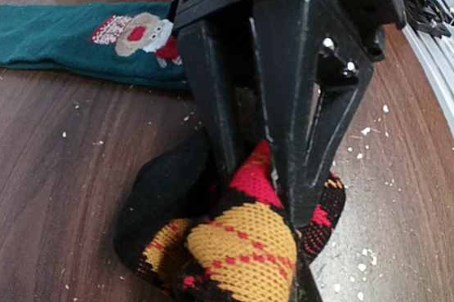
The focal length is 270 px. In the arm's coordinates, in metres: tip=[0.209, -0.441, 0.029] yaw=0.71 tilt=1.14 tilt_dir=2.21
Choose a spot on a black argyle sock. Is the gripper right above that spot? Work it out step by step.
Black argyle sock: pixel (241, 244)
Spot straight below the gripper: (259, 261)
Gap right in the picture ≈ -0.009 m
Gap up in the picture ≈ -0.003 m
Picture right, in the arm's axes = (cos(yaw), sin(yaw)) = (cos(0.71), sin(0.71)) = (0.758, 0.652)
Picture up, in the arm's axes = (-sin(yaw), cos(yaw)) = (-0.652, 0.758)
Move = gap right × picture right + gap up × picture up = -0.009 × (0.758, 0.652) + (-0.003) × (-0.652, 0.758) = (-0.005, -0.008) m
Target = tip + move = (0.209, -0.441) + (-0.005, -0.008) = (0.204, -0.449) m
Distance to move = √((-0.005)² + (-0.008)²) = 0.009 m
Lined up (within 0.02 m)? 0.009 < 0.02, so yes
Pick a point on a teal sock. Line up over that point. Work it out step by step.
Teal sock: pixel (62, 40)
Spot straight below the gripper: (259, 261)
Gap right in the picture ≈ -0.145 m
Gap up in the picture ≈ 0.126 m
Picture right, in the arm's axes = (cos(yaw), sin(yaw)) = (cos(0.71), sin(0.71)) = (0.758, 0.652)
Picture up, in the arm's axes = (-sin(yaw), cos(yaw)) = (-0.652, 0.758)
Move = gap right × picture right + gap up × picture up = -0.145 × (0.758, 0.652) + 0.126 × (-0.652, 0.758) = (-0.192, 0.001) m
Target = tip + move = (0.209, -0.441) + (-0.192, 0.001) = (0.017, -0.440) m
Distance to move = √((-0.192)² + 0.001²) = 0.192 m
Lined up before the move (within 0.02 m)? 0.192 ≥ 0.02, so no
